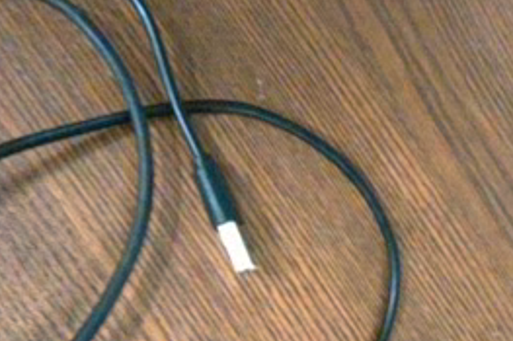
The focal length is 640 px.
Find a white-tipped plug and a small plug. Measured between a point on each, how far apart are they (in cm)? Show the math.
White-tipped plug: at (229, 230), depth ≈ 17.0 cm
Small plug: at (213, 186), depth ≈ 17.1 cm
Difference in the image plane ≈ 1.3 cm
Depth difference = 17.1 − 17.0 = 0.1 cm
Straight-line distance = √(difference in the image plane² + depth difference²) = √(1.3² + 0.1²) = 1.3 cm
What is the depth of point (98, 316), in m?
0.149
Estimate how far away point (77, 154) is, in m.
0.165
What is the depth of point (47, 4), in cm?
16.8
